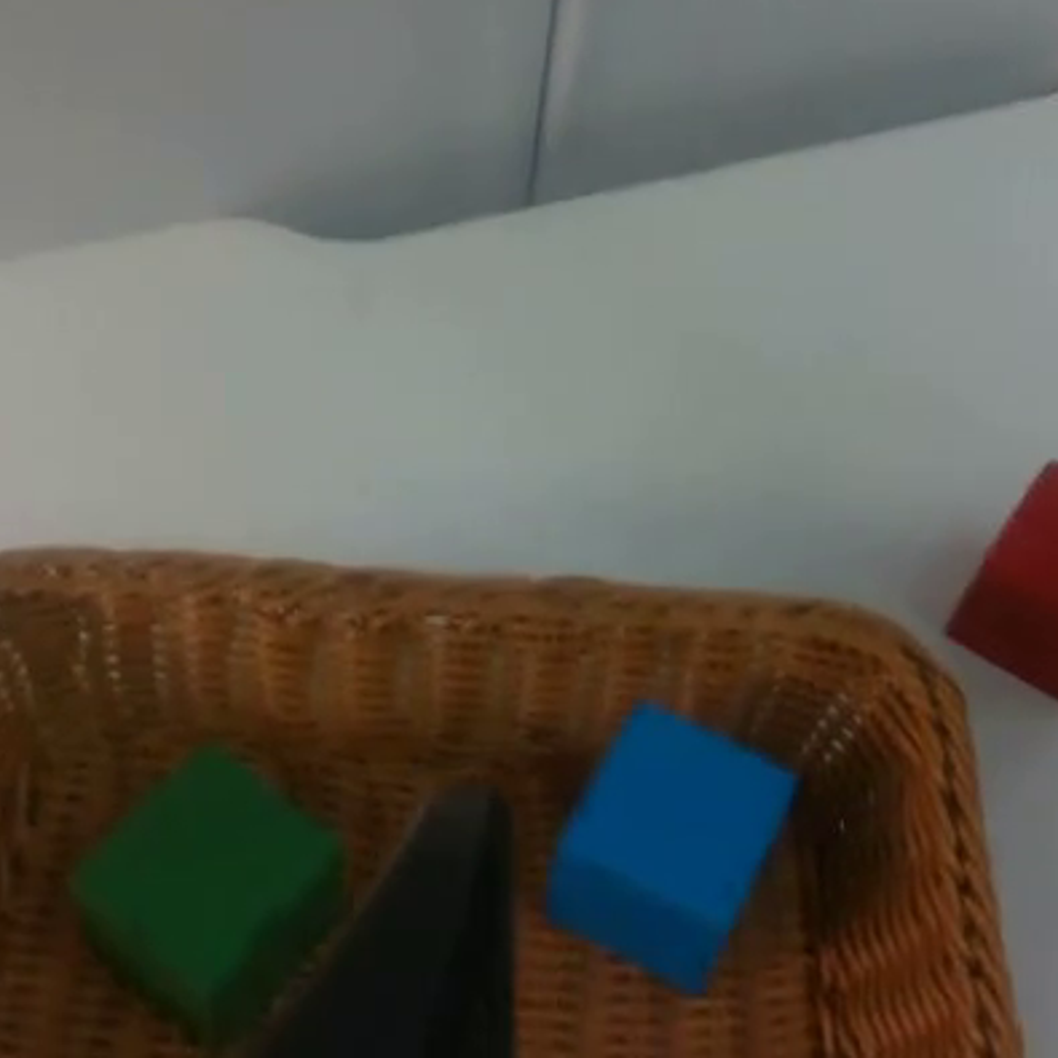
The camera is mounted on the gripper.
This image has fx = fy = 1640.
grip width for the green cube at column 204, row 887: 6.2 centimetres
